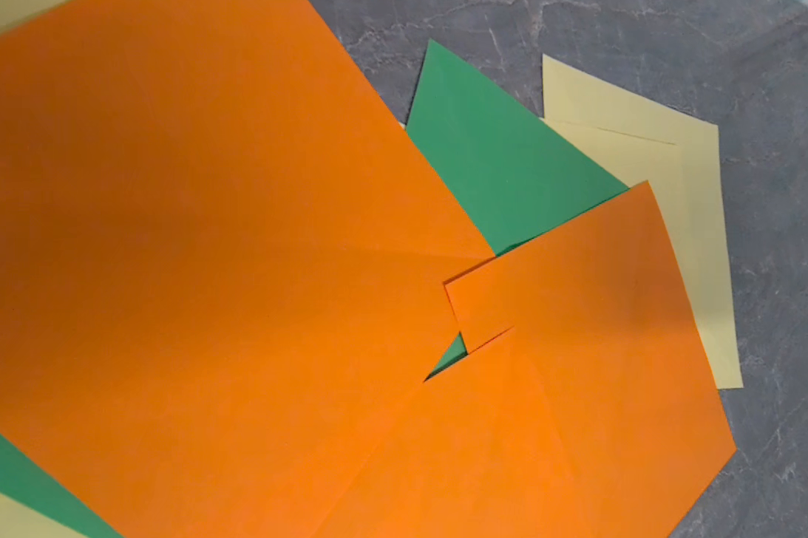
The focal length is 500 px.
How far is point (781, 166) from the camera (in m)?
0.438
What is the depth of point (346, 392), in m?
0.209
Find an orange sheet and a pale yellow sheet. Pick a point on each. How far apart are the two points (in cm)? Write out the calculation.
Orange sheet: at (584, 291), depth: about 29.0 cm
Pale yellow sheet: at (584, 106), depth: about 31.0 cm
Offset across the image: about 10.9 cm
Depth offset = 31.0 - 29.0 = 2.0 cm
Straight-line distance = sqrt(offset across the image^2 + depth offset^2) = sqrt(10.9^2 + 2.0^2) = 11.1 cm
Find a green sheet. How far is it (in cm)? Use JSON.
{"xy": [525, 183], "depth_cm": 27.6}
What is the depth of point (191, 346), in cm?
18.1
